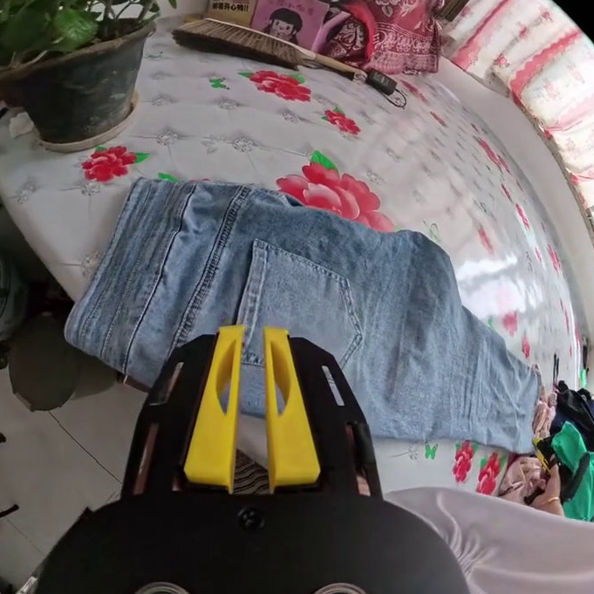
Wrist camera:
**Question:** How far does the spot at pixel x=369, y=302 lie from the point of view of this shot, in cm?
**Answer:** 39.7 cm from the camera.

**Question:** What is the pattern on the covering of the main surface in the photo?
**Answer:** The pale covering is decorated with red flowers and green leaves.

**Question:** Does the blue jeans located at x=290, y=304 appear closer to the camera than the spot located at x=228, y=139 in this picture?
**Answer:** Yes.

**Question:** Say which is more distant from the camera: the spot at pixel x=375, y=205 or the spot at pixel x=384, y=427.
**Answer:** Probably the spot at pixel x=375, y=205.

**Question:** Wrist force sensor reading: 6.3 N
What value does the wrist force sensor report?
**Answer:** The wrist force sensor reports 6.3 N.

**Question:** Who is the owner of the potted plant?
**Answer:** The photo does not show who owns the potted plant, so this cannot be determined.

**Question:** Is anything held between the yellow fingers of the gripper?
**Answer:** No, nothing appears to be held between the yellow fingers.

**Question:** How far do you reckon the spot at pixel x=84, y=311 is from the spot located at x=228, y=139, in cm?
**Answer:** Roughly 41.2 cm in a straight line.

